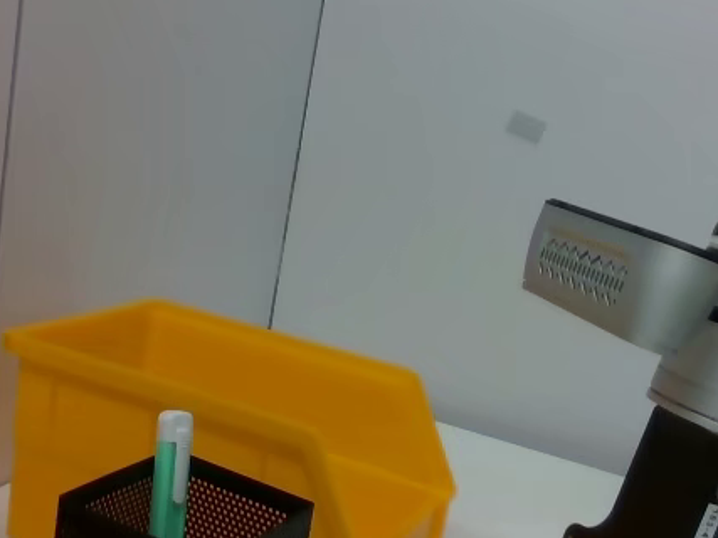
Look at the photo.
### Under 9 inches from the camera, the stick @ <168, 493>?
no

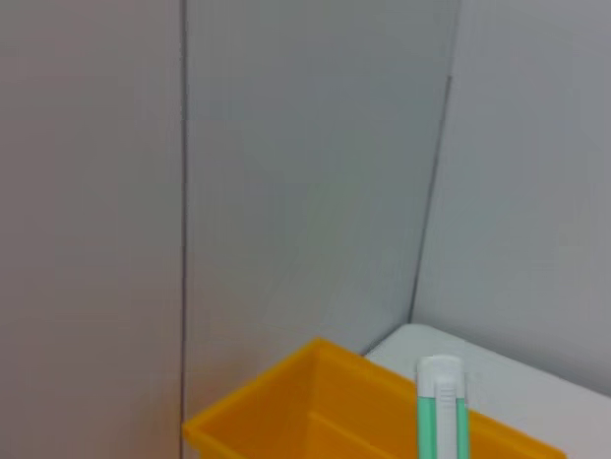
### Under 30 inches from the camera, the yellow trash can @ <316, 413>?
yes

